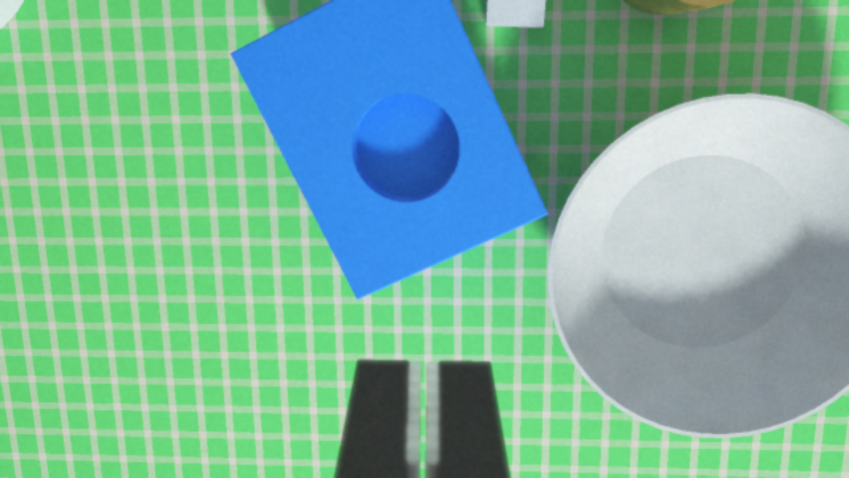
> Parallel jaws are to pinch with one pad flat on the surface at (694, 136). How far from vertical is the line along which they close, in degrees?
45
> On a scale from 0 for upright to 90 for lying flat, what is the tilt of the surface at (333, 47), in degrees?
90
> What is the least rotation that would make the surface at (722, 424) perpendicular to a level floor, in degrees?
19
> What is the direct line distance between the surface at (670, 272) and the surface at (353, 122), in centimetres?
13.5
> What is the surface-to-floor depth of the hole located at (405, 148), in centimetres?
0.9
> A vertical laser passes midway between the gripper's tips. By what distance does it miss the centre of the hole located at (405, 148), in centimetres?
4.0
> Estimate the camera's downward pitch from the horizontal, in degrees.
76
